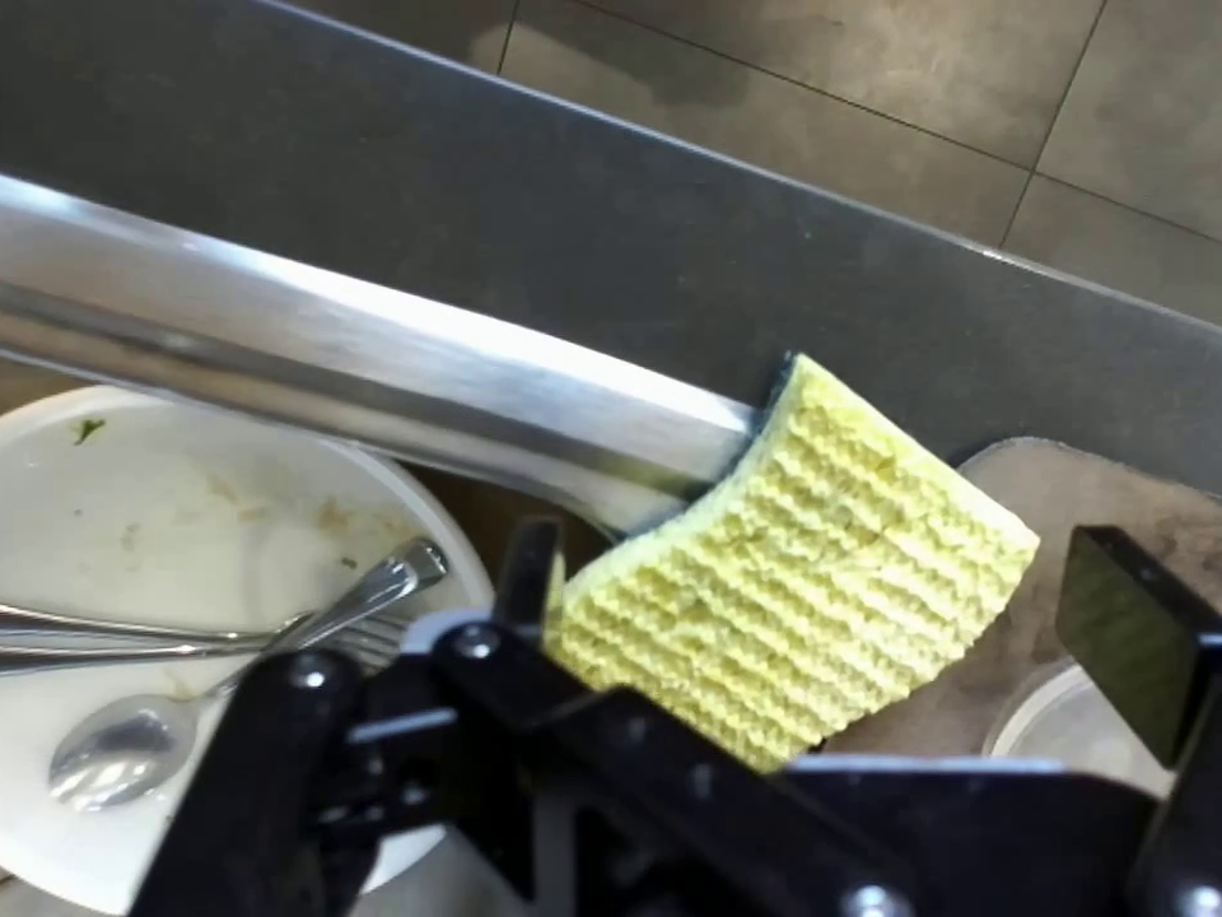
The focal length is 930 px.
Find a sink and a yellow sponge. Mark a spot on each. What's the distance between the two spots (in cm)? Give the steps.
Sink: pixel (339, 350), depth ≈ 19.6 cm
Yellow sponge: pixel (791, 575), depth ≈ 20.3 cm
Offset across the image ≈ 10.7 cm
Depth offset = 20.3 − 19.6 = 0.7 cm
Total distance = √(offset across the image² + depth offset²) = √(10.7² + 0.7²) = 10.7 cm
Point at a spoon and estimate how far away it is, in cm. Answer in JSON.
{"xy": [129, 752], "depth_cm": 34.0}
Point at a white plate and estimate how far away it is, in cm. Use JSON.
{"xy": [85, 549], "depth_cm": 32.6}
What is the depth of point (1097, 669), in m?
0.149
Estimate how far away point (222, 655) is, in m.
0.340
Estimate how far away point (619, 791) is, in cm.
8.4
